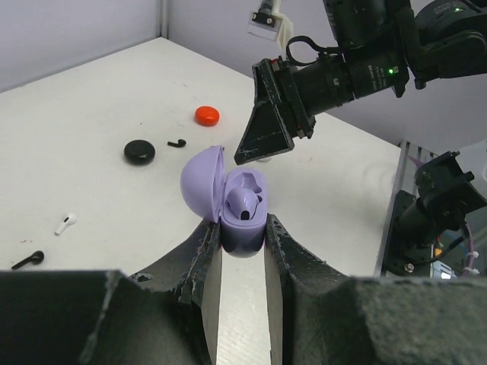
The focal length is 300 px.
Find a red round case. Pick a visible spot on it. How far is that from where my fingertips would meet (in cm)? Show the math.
Where the fingertips would meet: pixel (244, 221), depth ≈ 14.9 cm
Red round case: pixel (206, 115), depth ≈ 58.5 cm
Ahead = object depth − fingertip depth = 58.5 − 14.9 = 43.6 cm
Right of the fingertips ≈ -7.3 cm
Down from the fingertips ≈ -15.4 cm
Distance = √(ahead² + right² + down²) = √(43.6² + (-7.3)² + (-15.4)²) = 46.8 cm
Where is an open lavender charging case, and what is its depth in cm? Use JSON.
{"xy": [236, 209], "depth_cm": 12.7}
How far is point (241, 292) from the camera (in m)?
0.376
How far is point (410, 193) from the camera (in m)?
0.578
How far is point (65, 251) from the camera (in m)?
0.363
